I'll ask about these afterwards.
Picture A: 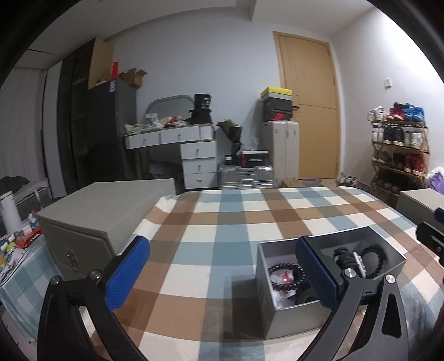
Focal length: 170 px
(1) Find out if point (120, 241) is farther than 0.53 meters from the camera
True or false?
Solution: False.
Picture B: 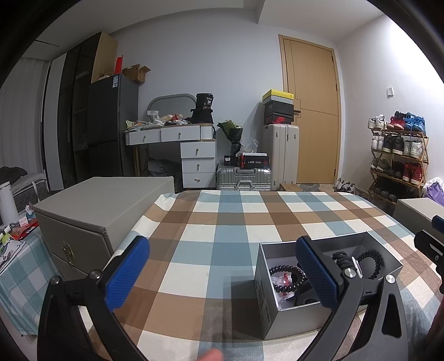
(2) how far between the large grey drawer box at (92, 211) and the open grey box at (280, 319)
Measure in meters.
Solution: 0.39 meters.
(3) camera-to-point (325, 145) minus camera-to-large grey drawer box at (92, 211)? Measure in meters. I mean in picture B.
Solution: 1.70 meters.
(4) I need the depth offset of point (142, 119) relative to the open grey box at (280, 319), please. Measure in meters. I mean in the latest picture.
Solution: 1.81 meters.
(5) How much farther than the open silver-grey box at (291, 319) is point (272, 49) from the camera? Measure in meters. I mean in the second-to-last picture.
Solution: 1.49 meters.
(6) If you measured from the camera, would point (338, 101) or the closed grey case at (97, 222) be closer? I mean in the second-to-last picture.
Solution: The closed grey case at (97, 222).
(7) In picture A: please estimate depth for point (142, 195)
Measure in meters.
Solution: 0.42 meters.
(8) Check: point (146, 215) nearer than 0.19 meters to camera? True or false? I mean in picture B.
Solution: False.
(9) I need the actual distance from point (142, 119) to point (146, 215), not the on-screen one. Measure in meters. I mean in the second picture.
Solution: 2.02 meters.
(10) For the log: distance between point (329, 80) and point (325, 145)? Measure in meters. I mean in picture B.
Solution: 0.97 meters.
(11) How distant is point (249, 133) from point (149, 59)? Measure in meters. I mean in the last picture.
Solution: 1.73 meters.
